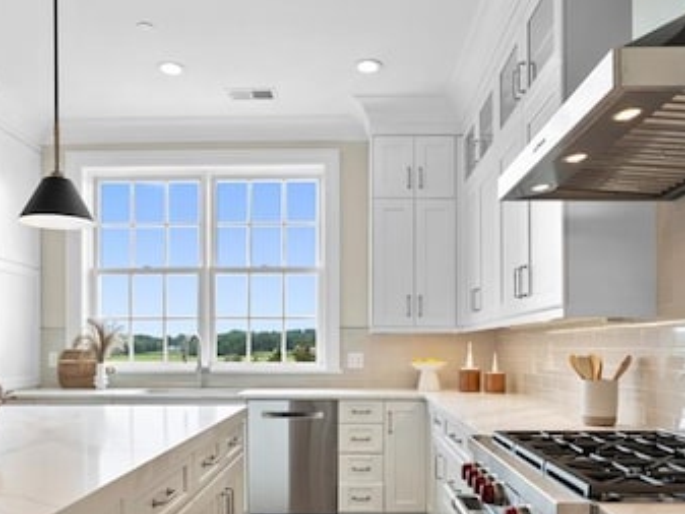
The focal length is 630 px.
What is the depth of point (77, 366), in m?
4.441
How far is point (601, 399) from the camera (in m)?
2.359
